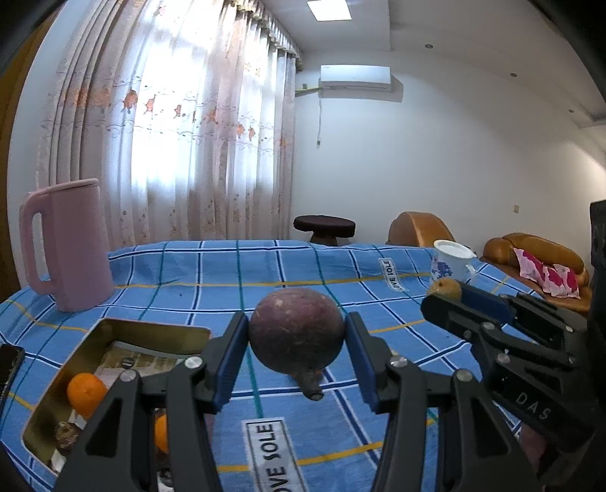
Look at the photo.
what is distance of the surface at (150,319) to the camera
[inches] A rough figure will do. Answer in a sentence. The depth is 11 in.
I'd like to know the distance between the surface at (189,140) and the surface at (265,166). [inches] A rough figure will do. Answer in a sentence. It's about 38 in.
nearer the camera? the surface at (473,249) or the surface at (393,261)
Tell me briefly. The surface at (393,261), by the look of it.
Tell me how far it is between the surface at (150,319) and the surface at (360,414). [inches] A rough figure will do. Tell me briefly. About 12 in, straight-line.
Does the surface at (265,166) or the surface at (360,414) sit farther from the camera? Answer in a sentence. That's the surface at (265,166).
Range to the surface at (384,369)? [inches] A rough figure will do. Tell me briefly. Close to 3 in.
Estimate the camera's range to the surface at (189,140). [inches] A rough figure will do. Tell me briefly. Roughly 45 in from the viewpoint.
